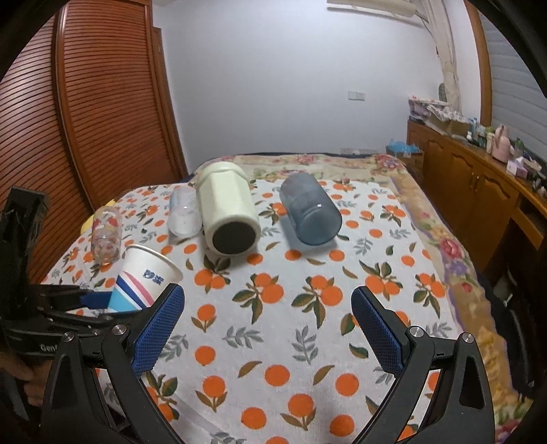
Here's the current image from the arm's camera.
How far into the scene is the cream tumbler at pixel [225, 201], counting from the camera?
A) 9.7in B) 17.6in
A) 9.7in
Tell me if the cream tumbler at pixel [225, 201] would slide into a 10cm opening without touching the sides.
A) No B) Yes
B) Yes
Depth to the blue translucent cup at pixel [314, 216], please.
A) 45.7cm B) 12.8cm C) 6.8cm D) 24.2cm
D) 24.2cm
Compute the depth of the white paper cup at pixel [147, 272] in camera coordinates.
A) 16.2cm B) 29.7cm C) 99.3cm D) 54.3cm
A) 16.2cm
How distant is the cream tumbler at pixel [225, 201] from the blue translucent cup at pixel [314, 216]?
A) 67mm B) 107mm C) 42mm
B) 107mm
